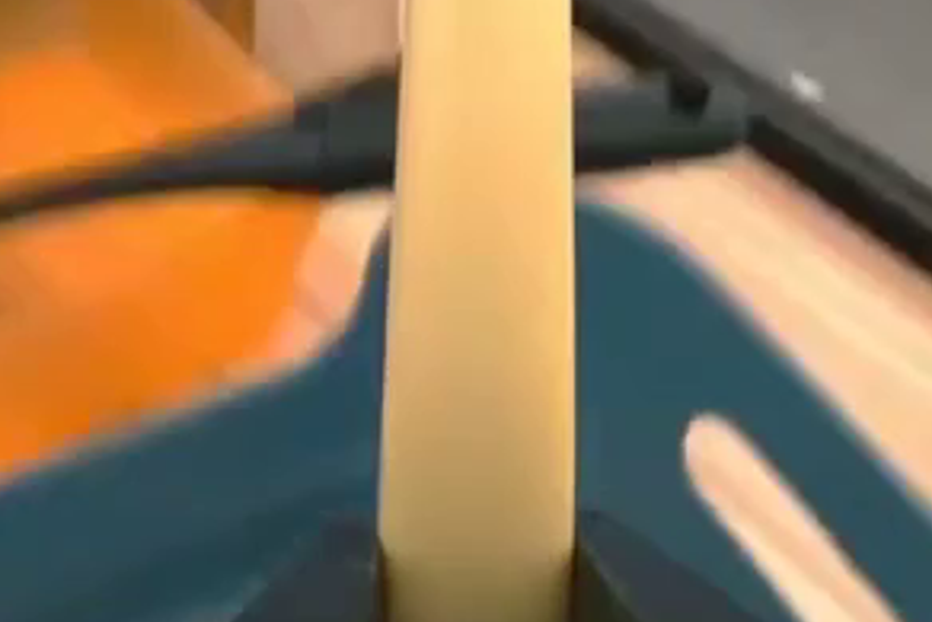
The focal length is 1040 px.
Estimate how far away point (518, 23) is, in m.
0.102
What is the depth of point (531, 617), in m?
0.094
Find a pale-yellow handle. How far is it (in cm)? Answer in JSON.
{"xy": [477, 403], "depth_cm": 9.5}
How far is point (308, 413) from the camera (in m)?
0.241
